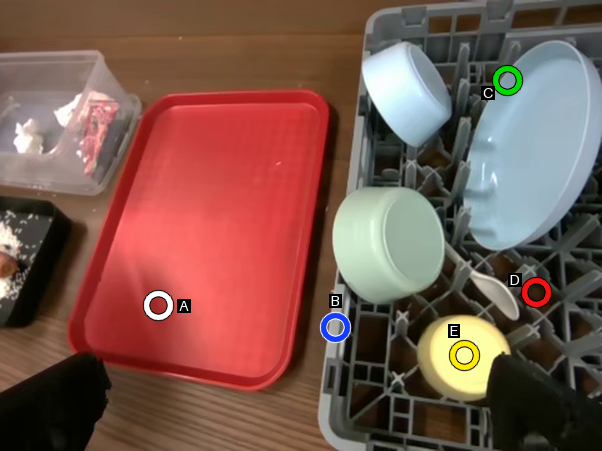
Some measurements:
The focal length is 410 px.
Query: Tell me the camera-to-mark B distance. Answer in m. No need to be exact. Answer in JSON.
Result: {"value_m": 0.36}
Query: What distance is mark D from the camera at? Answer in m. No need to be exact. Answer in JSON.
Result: {"value_m": 0.43}
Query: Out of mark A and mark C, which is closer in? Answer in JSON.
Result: {"value": "mark C"}
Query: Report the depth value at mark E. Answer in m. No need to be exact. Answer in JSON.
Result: {"value_m": 0.30}
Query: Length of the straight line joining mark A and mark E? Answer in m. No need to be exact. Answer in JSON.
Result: {"value_m": 0.37}
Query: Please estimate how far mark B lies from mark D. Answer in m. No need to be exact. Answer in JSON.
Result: {"value_m": 0.23}
